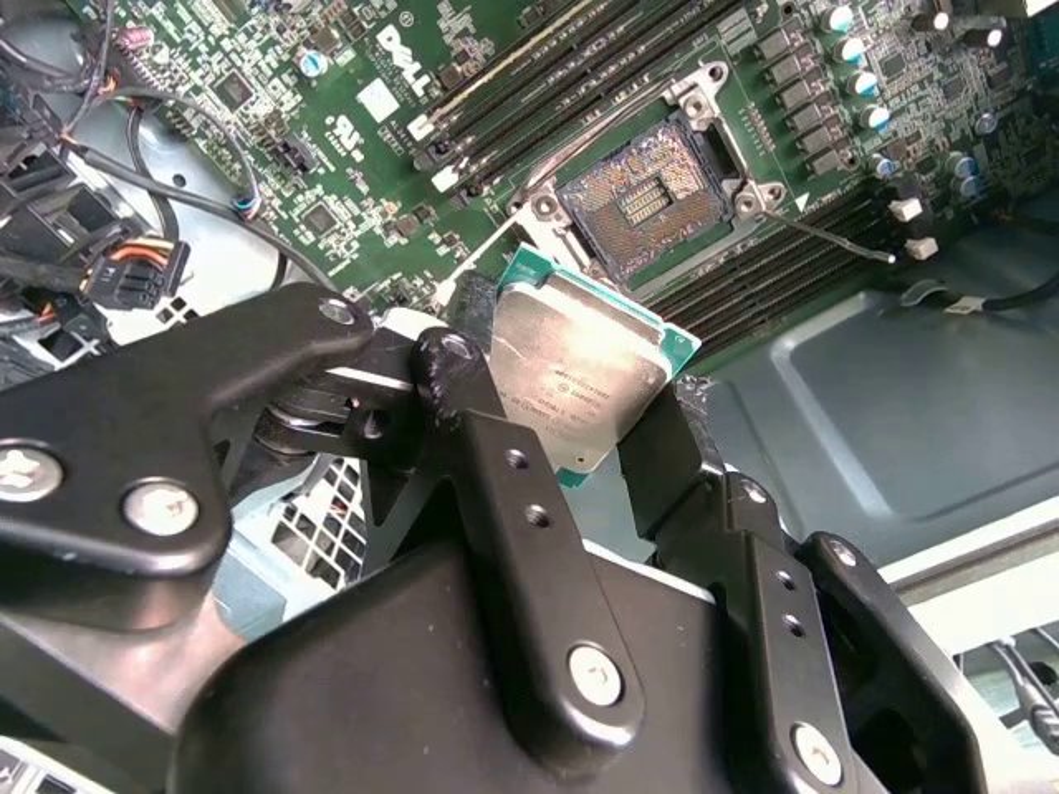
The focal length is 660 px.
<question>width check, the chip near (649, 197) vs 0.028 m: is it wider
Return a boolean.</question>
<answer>true</answer>
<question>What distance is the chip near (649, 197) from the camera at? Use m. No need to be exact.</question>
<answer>about 0.28 m</answer>
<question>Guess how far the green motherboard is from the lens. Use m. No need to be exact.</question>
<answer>about 0.26 m</answer>
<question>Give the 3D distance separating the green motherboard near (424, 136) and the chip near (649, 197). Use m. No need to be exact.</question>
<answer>about 0.10 m</answer>
